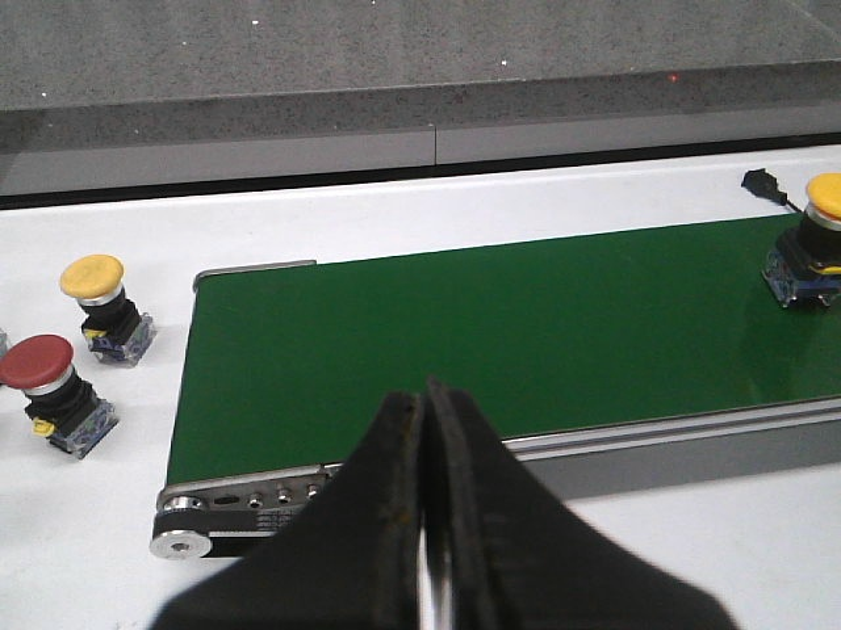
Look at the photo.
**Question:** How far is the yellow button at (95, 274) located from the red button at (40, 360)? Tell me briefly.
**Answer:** Straight-line distance, the yellow button at (95, 274) to the red button at (40, 360): 70 mm.

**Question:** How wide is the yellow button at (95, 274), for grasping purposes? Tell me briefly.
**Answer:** The width across the yellow button at (95, 274) works out to 36 mm.

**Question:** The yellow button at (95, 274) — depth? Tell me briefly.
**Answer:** The camera sees the yellow button at (95, 274) at a depth of 414 mm.

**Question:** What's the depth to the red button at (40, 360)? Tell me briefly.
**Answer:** The camera is separated from the red button at (40, 360) by 363 mm.

